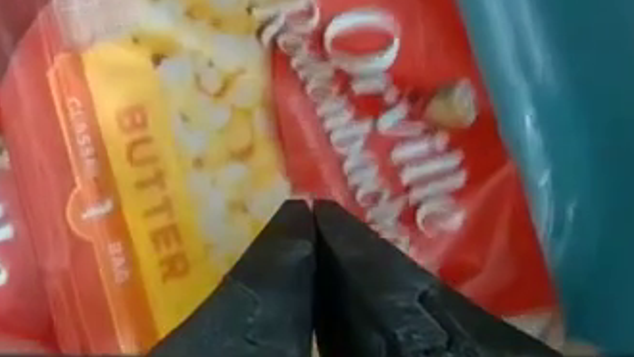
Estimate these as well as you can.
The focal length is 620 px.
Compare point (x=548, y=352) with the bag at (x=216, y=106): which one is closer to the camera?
point (x=548, y=352)

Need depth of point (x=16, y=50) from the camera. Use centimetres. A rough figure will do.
12

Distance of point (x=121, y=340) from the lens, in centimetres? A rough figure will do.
12

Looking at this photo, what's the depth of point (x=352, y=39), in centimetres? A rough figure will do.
13

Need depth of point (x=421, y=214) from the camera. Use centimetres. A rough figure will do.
13

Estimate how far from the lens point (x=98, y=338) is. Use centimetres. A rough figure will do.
12

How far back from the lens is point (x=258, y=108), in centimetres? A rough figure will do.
13

